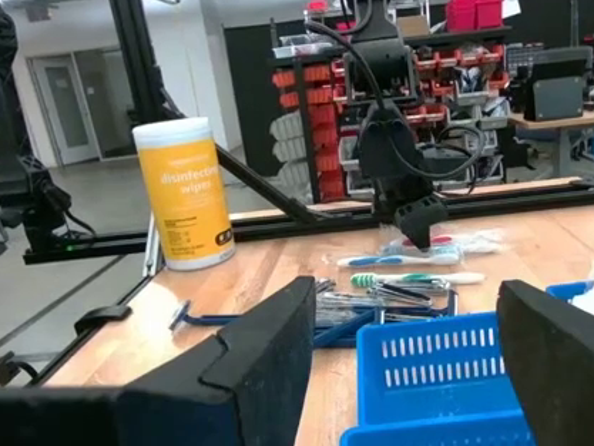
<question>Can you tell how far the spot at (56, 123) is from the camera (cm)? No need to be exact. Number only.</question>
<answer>548</answer>
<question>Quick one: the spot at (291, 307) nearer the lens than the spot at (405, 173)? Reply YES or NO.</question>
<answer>YES</answer>
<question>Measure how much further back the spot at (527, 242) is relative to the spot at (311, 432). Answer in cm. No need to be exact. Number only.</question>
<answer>25</answer>
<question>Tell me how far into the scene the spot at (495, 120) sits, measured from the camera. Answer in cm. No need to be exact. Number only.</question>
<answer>217</answer>
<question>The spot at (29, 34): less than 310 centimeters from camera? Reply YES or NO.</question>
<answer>NO</answer>
